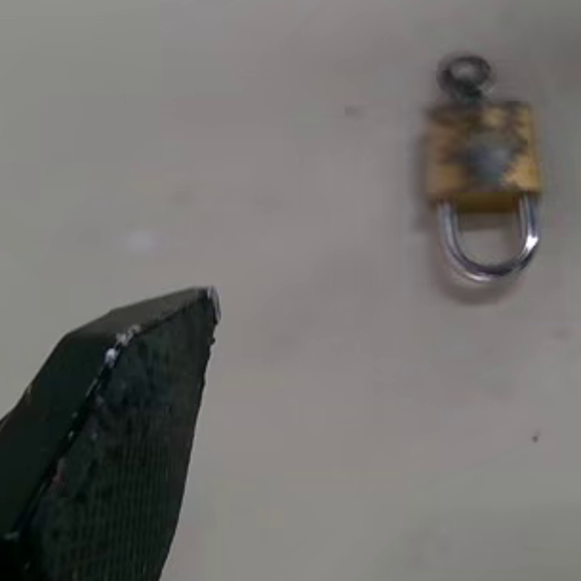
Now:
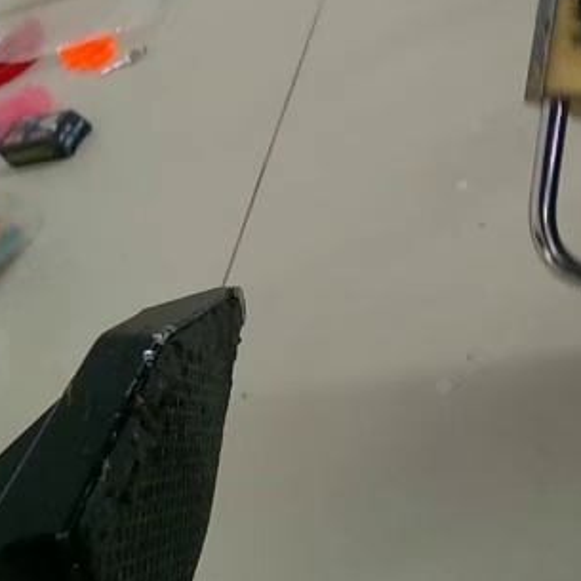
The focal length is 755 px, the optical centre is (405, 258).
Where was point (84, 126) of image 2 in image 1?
out of view
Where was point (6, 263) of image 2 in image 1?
out of view
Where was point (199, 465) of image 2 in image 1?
on the gripper
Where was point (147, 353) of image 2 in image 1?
on the gripper
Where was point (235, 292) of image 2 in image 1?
on the gripper
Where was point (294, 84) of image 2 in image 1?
out of view
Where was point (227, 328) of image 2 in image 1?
on the gripper
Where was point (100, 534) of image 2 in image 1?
on the gripper
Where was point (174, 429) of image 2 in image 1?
on the gripper
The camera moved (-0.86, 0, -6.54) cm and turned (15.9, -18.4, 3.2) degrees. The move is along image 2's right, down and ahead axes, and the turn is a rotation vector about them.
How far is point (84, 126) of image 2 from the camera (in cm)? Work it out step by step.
Same point in image 1: out of view, so can't triangulate
Depth: about 40.0 cm
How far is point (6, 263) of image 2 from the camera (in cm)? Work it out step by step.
Same point in image 1: out of view, so can't triangulate
Depth: about 34.2 cm
